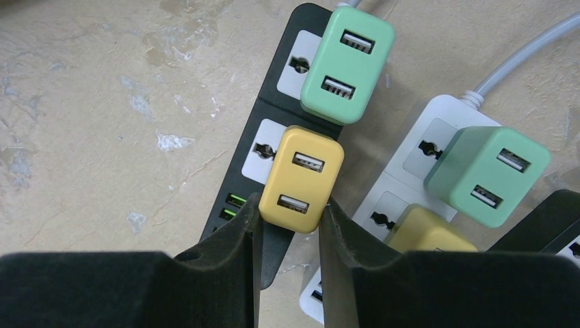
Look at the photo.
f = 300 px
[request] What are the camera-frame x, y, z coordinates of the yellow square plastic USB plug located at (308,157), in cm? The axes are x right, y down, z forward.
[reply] (0.5, -0.5, 11.8)
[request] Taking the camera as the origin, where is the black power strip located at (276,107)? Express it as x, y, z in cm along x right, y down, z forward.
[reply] (-1.0, -3.2, 15.7)
